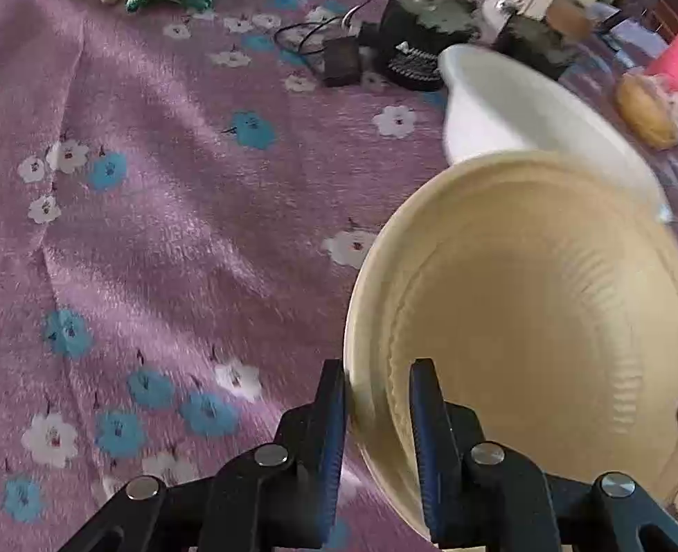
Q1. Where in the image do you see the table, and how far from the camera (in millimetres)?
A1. column 118, row 224, 180 mm

